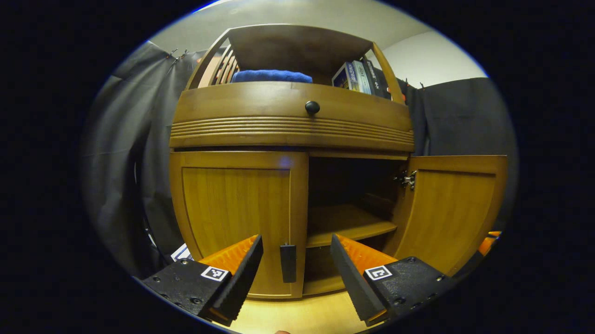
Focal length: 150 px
What is the distance between the camera and the brown wooden double-door shoe cabinet at pixel (288, 120)? (in millimeters) Roughly is fine.
=> 233
please estimate depth for pixel (304, 76)
(in millimeters) Roughly is fine.
=> 265
Is pixel (240, 261) nearer to the camera than pixel (311, 203), or the other way round?
=> pixel (240, 261)
I'm checking: pixel (189, 101) further than 100 millimetres from the camera? Answer yes or no.
=> yes
Is pixel (330, 71) at a shallower depth than pixel (384, 154)? Answer yes or no.
=> no
How far would I have to move to get from the brown wooden double-door shoe cabinet at pixel (288, 120) to pixel (330, 71) in a straight line? (in millimeters) Roughly is fine.
=> 602
How far into the scene is pixel (175, 180), counting from the camera? (in millimeters) Roughly is fine.
=> 208
